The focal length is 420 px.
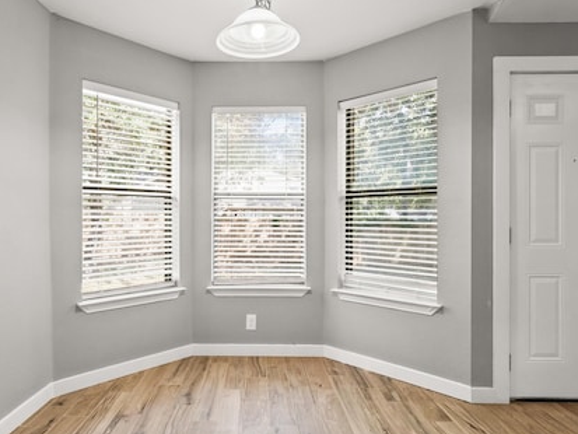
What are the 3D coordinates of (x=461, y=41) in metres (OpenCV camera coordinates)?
(1.15, -1.19, 2.98)

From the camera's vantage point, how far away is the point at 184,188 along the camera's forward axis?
3578 millimetres

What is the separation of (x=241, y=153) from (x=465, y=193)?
181cm

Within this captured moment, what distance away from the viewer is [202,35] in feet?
10.2

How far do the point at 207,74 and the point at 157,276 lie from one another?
1.79 metres

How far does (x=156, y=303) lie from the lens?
11.1 feet

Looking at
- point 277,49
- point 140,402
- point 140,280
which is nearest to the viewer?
point 277,49

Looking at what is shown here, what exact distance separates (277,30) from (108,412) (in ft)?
7.96

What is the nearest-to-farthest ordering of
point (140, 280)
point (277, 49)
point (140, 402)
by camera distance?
1. point (277, 49)
2. point (140, 402)
3. point (140, 280)

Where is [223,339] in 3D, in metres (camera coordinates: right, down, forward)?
(-0.59, 1.07, 3.69)

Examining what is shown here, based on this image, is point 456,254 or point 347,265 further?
point 347,265

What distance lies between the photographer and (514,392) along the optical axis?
9.68ft

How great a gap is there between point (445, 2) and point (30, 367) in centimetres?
348

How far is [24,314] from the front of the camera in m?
2.45

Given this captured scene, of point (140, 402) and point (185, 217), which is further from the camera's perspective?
point (185, 217)

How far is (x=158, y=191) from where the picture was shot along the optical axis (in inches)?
135

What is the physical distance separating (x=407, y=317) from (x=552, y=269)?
98 cm

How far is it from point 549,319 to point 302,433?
1.81 metres

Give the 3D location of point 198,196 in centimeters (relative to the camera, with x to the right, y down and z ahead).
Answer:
(-80, -18, 366)

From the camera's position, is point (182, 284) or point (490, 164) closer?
point (490, 164)

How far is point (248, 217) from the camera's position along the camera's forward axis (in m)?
3.72

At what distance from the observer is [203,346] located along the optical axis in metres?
3.67

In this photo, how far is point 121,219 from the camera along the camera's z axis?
3175 mm
